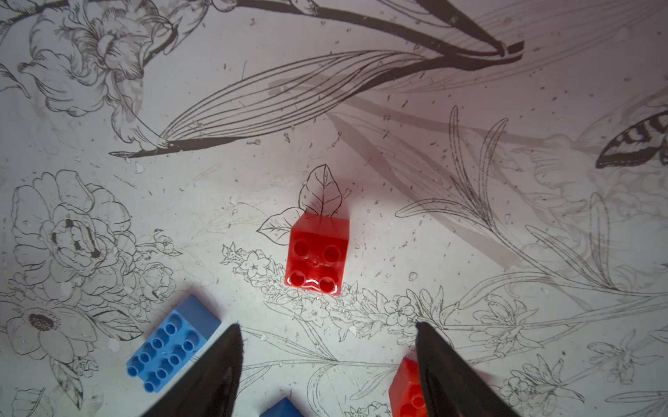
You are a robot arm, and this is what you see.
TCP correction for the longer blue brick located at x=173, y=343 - Left by 11 centimeters and down by 7 centimeters.
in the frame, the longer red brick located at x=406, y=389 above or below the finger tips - Below.
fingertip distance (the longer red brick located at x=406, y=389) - 10 centimeters.
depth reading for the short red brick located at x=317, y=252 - 13 centimeters.
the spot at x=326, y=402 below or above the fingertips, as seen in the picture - Below.
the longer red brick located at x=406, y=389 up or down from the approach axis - Shift down.
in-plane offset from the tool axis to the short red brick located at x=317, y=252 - Left by 1 centimeter and up by 1 centimeter.
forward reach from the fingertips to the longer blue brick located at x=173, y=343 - 5 centimeters.
